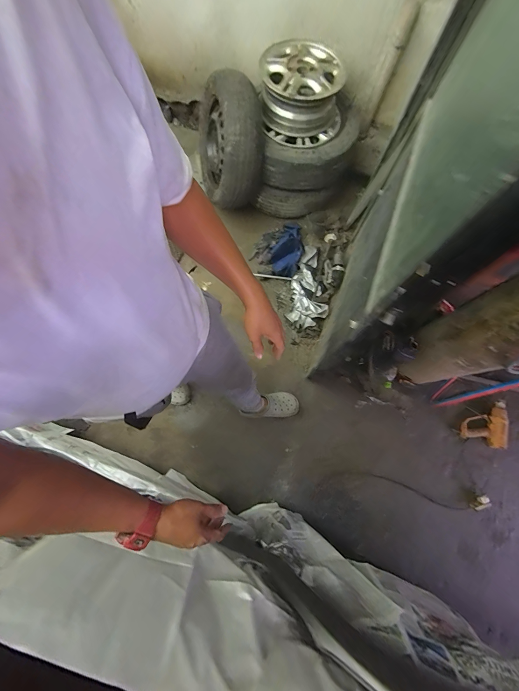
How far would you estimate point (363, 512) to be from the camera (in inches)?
50.28

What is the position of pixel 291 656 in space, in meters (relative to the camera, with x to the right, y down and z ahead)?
(0.061, 0.597, 0.549)

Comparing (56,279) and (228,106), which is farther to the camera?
(228,106)

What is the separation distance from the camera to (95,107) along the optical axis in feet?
0.660

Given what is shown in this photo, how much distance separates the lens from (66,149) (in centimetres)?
19.2

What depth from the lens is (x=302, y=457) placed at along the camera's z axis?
1.394 meters

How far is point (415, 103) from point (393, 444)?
1.490m

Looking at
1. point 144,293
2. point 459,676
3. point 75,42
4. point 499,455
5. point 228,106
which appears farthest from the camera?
point 499,455

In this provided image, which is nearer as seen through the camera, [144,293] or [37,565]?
[144,293]

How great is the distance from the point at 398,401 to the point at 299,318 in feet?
2.083

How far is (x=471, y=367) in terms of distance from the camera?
1.025m

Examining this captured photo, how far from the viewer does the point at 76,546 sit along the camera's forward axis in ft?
1.996

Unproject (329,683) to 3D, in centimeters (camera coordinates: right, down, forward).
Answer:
(12.8, 61.9, 52.5)

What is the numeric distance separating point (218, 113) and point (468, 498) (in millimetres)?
2106

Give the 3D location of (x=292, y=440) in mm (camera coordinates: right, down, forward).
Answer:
(163, 470, 1417)

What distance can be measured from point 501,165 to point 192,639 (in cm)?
188.1

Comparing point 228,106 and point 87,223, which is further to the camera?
point 228,106

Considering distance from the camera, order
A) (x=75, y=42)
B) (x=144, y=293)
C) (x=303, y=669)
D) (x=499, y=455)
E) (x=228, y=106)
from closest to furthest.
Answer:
(x=75, y=42) < (x=144, y=293) < (x=303, y=669) < (x=228, y=106) < (x=499, y=455)

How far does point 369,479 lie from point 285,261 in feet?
3.806

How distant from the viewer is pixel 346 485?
1.333 m

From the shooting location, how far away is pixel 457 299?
1366 mm

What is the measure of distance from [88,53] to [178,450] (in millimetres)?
1391

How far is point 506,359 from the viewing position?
0.897 m
